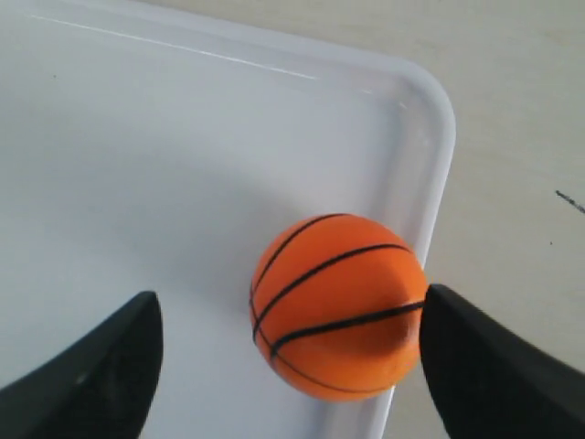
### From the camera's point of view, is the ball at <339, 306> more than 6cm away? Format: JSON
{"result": true}

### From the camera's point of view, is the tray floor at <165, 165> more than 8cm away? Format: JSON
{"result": true}

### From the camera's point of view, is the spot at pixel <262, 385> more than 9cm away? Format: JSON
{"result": true}

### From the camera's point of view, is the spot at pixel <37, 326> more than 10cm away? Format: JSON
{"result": true}

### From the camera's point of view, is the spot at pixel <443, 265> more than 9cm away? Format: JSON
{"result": true}

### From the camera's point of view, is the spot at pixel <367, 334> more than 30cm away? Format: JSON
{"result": false}

